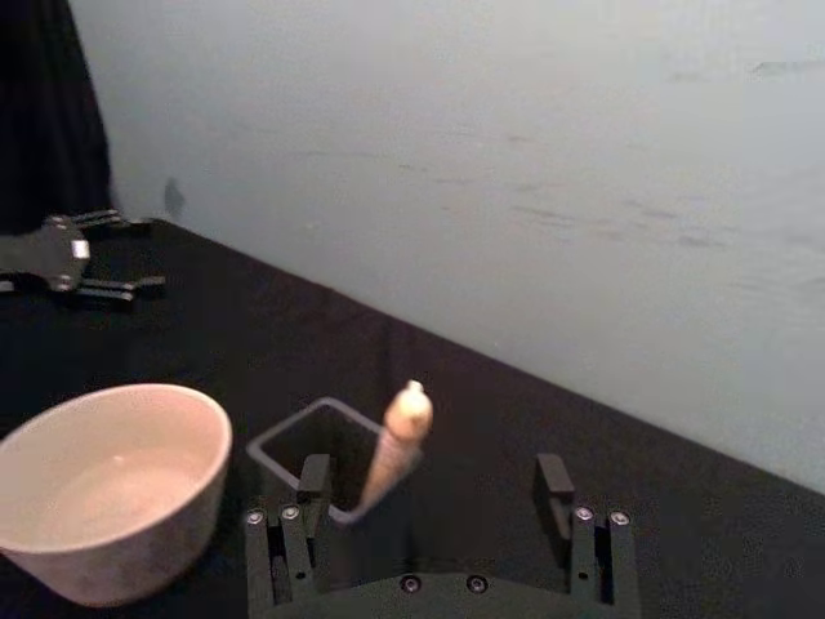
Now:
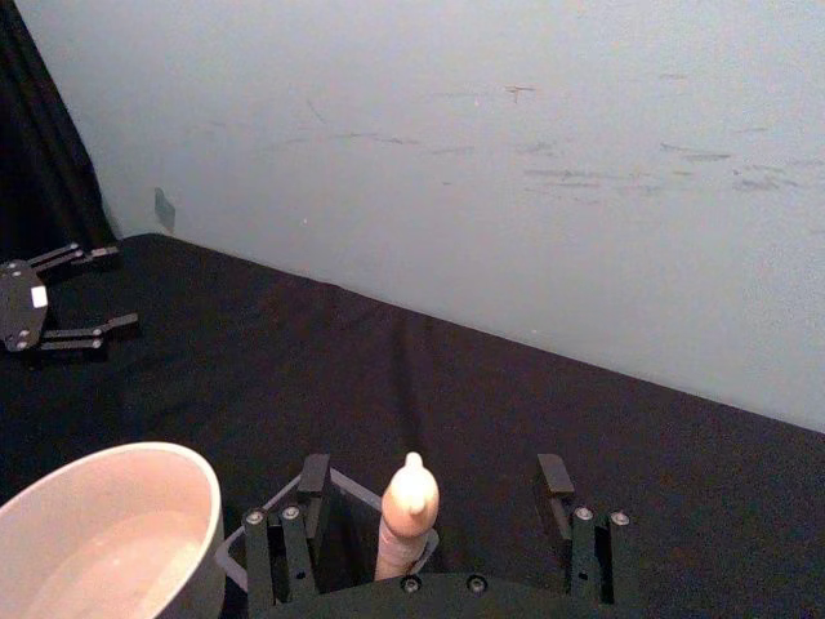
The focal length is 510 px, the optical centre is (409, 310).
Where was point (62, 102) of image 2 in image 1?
[89, 87]
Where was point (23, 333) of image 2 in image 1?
[65, 277]
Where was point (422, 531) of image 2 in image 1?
[413, 443]
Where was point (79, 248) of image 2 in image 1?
[116, 214]
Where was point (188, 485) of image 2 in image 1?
[202, 429]
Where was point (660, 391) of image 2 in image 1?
[605, 407]
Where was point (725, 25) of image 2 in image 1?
[679, 114]
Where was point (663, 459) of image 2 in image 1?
[599, 460]
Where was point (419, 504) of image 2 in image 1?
[415, 419]
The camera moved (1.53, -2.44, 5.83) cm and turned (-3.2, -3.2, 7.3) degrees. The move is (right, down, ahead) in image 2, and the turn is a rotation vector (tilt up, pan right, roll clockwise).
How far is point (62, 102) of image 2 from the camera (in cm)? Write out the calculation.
In image 1: (89, 87)
Lens distortion: small
Corrected for the turn = (89, 87) rotated by (3.2, 3.2, -7.3) degrees = (94, 101)
Shift in x = 94 - 62 = 32 px
Pixels from centre = 94 - 409 = -315 px
Depth = (focal length × move right - pixels from centre × move ahead) / shift = (510 × 1.53 - (-315) × 5.83) / 32 = (780.3 - (-1836.45)) / 32 = 2616.75 / 32 = 81.8 cm
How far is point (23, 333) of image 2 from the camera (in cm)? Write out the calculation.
In image 1: (65, 277)
Lens distortion: small
Corrected for the turn = (65, 277) rotated by (3.2, 3.2, -7.3) degrees = (101, 291)
Shift in x = 101 - 23 = 78 px
Pixels from centre = 101 - 409 = -308 px
Depth = (focal length × move right - pixels from centre × move ahead) / shift = (510 × 1.53 - (-308) × 5.83) / 78 = (780.3 - (-1795.64)) / 78 = 2575.94 / 78 = 33.0 cm
